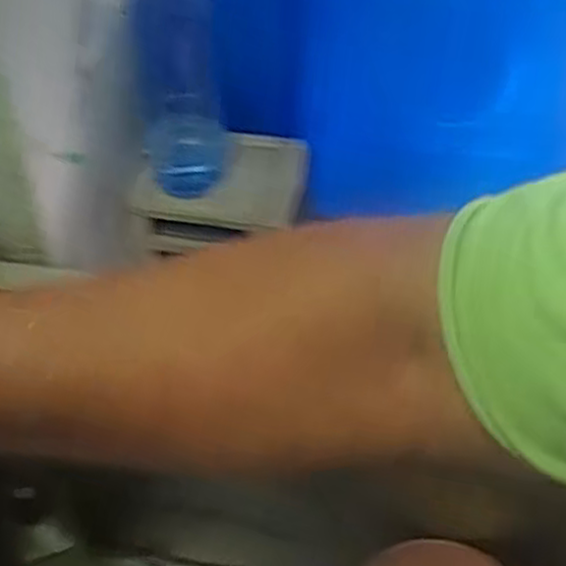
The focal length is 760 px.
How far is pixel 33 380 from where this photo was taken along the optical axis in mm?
259

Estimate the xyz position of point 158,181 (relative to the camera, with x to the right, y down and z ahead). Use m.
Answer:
(-0.128, -0.104, 0.779)

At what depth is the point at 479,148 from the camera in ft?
2.88

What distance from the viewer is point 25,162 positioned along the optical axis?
545mm

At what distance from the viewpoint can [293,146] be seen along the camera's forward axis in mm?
852

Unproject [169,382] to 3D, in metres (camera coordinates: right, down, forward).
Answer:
(-0.040, 0.035, 0.262)

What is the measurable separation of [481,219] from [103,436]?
0.15 meters

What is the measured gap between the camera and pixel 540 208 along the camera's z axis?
0.25 m

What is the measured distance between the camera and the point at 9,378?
25.7 cm

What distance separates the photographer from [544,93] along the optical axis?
85.0 cm

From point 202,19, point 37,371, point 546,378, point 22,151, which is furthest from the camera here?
point 202,19

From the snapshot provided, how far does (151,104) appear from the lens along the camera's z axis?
0.74 m

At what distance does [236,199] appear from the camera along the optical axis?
794mm

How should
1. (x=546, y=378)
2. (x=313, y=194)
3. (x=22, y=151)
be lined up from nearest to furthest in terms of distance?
(x=546, y=378) < (x=22, y=151) < (x=313, y=194)

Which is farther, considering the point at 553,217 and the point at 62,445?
the point at 62,445

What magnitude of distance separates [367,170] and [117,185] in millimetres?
312

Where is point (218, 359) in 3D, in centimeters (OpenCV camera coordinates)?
(-2.3, 2.7, 26.3)

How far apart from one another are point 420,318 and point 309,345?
4.1 cm

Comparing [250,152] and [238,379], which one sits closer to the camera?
[238,379]

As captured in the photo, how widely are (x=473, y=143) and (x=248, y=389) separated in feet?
2.24

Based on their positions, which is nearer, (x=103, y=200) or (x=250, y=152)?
(x=103, y=200)

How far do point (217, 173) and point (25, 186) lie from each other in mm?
295

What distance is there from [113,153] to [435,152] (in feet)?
1.23
